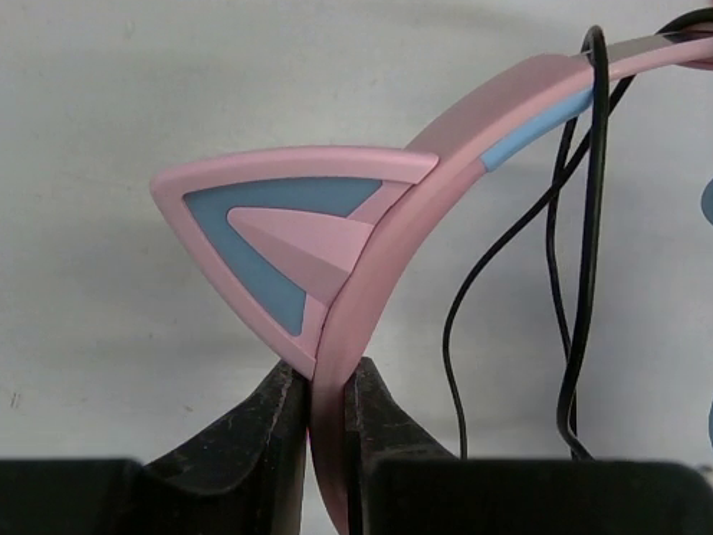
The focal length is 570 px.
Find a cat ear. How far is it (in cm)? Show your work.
Location: (276, 225)
Edges: (194, 163), (357, 258)
Span in pixels = √((357 - 194)² + (258 - 163)²) = 189 px
Real span ≈ 3.5 cm
Depth = focal length · real span / span in pixels = 570 · 3.5 / 189 = 10.6 cm
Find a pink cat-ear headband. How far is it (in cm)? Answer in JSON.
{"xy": [305, 235], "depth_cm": 10.8}
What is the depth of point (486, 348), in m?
0.252
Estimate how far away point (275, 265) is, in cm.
11.1
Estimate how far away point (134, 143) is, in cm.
21.1
